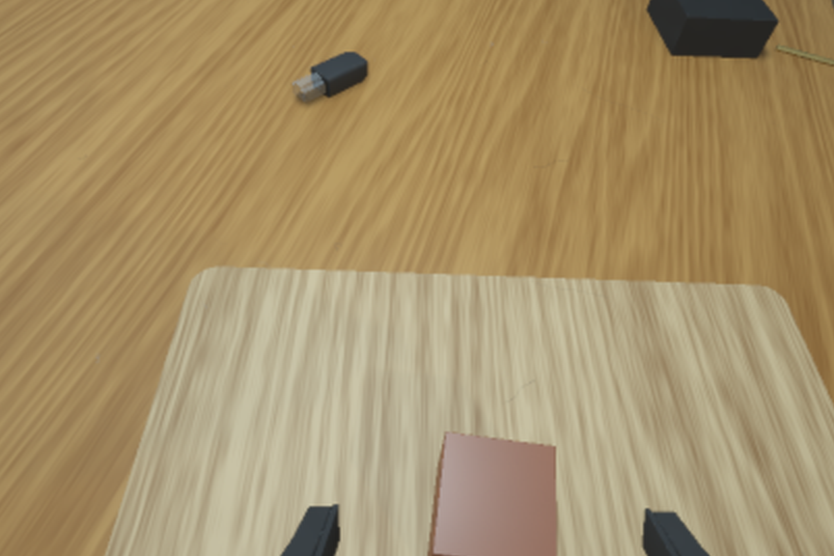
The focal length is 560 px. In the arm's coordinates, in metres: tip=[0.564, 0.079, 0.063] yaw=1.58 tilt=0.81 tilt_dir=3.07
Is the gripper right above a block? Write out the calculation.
Block: at (494, 511)
Where the gripper would land if lowered vertically: (471, 554)
Gap right in the picture ≈ 0.007 m
Gap up in the picture ≈ 0.012 m
Picture right, in the arm's axes = (cos(yaw), sin(yaw)) = (cos(1.58), sin(1.58)) = (-0.009, 1.000)
Picture up, in the arm's axes = (-sin(yaw), cos(yaw)) = (-1.000, -0.009)
Move = gap right × picture right + gap up × picture up = 0.007 × (-0.009, 1.000) + 0.012 × (-1.000, -0.009) = (-0.012, 0.007) m
Target = tip + move = (0.564, 0.079) + (-0.012, 0.007) = (0.552, 0.086) m
Length of the move = √((-0.012)² + 0.007²) = 0.014 m
Lined up (within 0.02 m)? 0.014 < 0.02, so yes
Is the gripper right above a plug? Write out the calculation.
Plug: at (332, 77)
Where the gripper would land if lowered vertically: (471, 554)
Gap right in the picture ≈ -0.073 m
Gap up in the picture ≈ 0.250 m
Picture right, in the arm's axes = (cos(yaw), sin(yaw)) = (cos(1.58), sin(1.58)) = (-0.009, 1.000)
Picture up, in the arm's axes = (-sin(yaw), cos(yaw)) = (-1.000, -0.009)
Move = gap right × picture right + gap up × picture up = -0.073 × (-0.009, 1.000) + 0.250 × (-1.000, -0.009) = (-0.249, -0.075) m
Target = tip + move = (0.564, 0.079) + (-0.249, -0.075) = (0.315, 0.004) m
Length of the move = √((-0.249)² + (-0.075)²) = 0.260 m
Lined up (within 0.02 m)? 0.260 ≥ 0.02, so no
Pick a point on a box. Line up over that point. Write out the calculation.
Box: at (710, 15)
Where the gripper would land if lowered vertically: (471, 554)
Gap right in the picture ≈ 0.165 m
Gap up in the picture ≈ 0.327 m
Picture right, in the arm's axes = (cos(yaw), sin(yaw)) = (cos(1.58), sin(1.58)) = (-0.009, 1.000)
Picture up, in the arm's axes = (-sin(yaw), cos(yaw)) = (-1.000, -0.009)
Move = gap right × picture right + gap up × picture up = 0.165 × (-0.009, 1.000) + 0.327 × (-1.000, -0.009) = (-0.328, 0.162) m
Target = tip + move = (0.564, 0.079) + (-0.328, 0.162) = (0.236, 0.241) m
Length of the move = √((-0.328)² + 0.162²) = 0.366 m
Lined up before the move (within 0.02 m)? 0.366 ≥ 0.02, so no
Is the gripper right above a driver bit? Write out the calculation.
Driver bit: at (805, 54)
Where the gripper would land if lowered vertically: (471, 554)
Gap right in the picture ≈ 0.252 m
Gap up in the picture ≈ 0.337 m
Picture right, in the arm's axes = (cos(yaw), sin(yaw)) = (cos(1.58), sin(1.58)) = (-0.009, 1.000)
Picture up, in the arm's axes = (-sin(yaw), cos(yaw)) = (-1.000, -0.009)
Move = gap right × picture right + gap up × picture up = 0.252 × (-0.009, 1.000) + 0.337 × (-1.000, -0.009) = (-0.339, 0.249) m
Target = tip + move = (0.564, 0.079) + (-0.339, 0.249) = (0.225, 0.328) m
Length of the move = √((-0.339)² + 0.249²) = 0.421 m
Lined up (within 0.02 m)? 0.421 ≥ 0.02, so no
